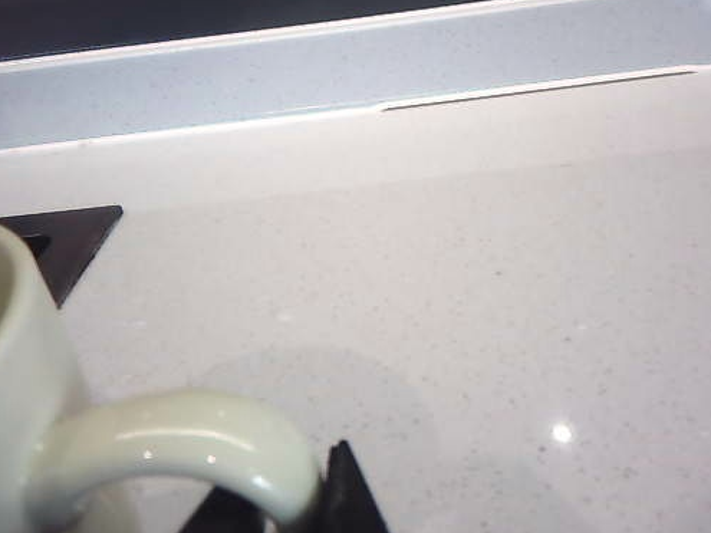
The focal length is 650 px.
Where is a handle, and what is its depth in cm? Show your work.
Pixel: (224, 440)
Edge pixels: (36, 450), (318, 481)
Size in the image = √((318 − 36)² + (481 − 450)²) = 284 px
Real size ≈ 3.8 cm
Distance = focal length × real size / size in the image = 650 × 3.8 / 284 = 8.7 cm
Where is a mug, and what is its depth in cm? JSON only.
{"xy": [10, 469], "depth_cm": 8.4}
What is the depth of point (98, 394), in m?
0.214
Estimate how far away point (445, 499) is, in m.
0.162
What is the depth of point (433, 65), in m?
0.400
